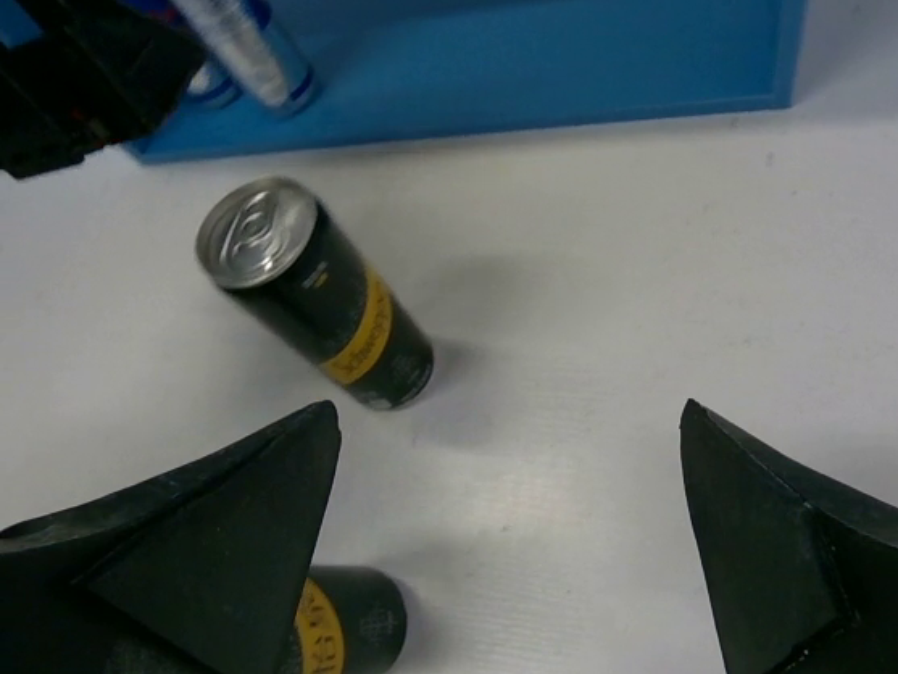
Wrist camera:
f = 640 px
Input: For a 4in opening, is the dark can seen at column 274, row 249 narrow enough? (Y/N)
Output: Y
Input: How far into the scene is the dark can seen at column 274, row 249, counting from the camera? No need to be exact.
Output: 25cm
